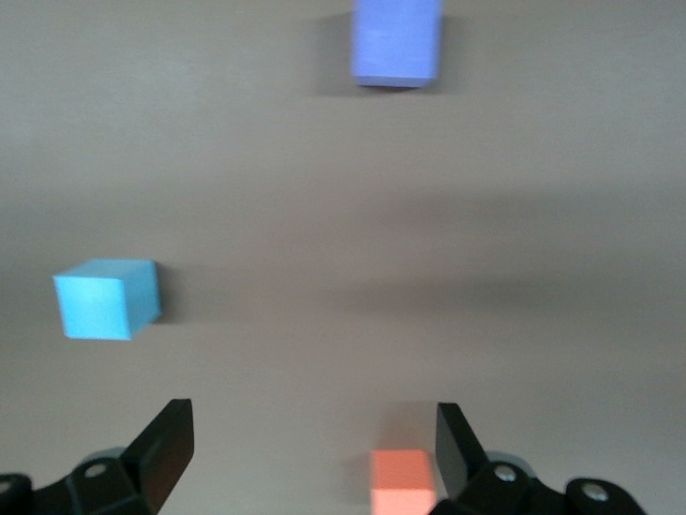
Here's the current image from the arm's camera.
What's the distance from my viewpoint to the spot at (x=255, y=267)?
A) 41.9 cm
B) 20.7 cm
C) 84.9 cm
D) 172.2 cm

A

Tell me the distance between the camera and the spot at (x=447, y=210).
A) 39.6 cm
B) 18.6 cm

A

Along the viewing direction, how far away is the spot at (x=293, y=398)?
A) 89.6 cm
B) 173.6 cm
C) 336.3 cm
D) 46.2 cm

D

please estimate depth for the spot at (x=60, y=232)
A) 23.5 cm
B) 7.6 cm
C) 41.5 cm
D) 13.3 cm

C

From the camera's point of view, is the spot at (x=464, y=90) more than 53 cm away?
A) No
B) Yes

A

